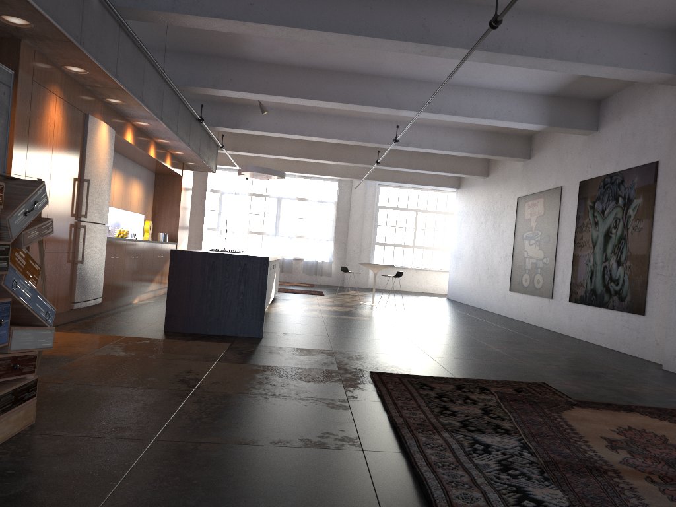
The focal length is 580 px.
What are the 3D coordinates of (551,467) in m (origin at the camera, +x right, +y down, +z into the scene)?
(0.98, 1.05, 3.04)

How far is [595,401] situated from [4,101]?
507 cm

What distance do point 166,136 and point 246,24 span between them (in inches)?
139

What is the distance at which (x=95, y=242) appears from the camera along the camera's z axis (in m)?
7.22

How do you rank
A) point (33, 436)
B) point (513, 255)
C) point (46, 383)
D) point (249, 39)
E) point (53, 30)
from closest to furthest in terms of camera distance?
point (33, 436) → point (46, 383) → point (53, 30) → point (249, 39) → point (513, 255)

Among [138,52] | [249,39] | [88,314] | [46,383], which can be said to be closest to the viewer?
[46,383]

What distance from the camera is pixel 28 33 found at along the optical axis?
4986mm

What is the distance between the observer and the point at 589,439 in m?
3.63

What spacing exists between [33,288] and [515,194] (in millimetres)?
11647

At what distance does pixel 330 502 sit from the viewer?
2.47m

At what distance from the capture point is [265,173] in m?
12.4

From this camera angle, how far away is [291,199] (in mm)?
20527

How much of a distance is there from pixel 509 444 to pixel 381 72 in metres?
7.11

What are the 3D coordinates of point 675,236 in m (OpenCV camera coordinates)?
(3.80, -0.37, 7.10)

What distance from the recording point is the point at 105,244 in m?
7.69

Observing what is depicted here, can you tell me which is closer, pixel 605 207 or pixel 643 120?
pixel 643 120

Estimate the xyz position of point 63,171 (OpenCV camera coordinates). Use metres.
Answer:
(-3.21, -1.02, 6.28)

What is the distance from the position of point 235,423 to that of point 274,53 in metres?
6.65

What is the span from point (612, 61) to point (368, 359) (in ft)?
14.4

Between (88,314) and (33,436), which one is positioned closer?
(33,436)

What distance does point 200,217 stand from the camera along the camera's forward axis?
17.5 m

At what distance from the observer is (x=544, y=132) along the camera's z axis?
12.0 m
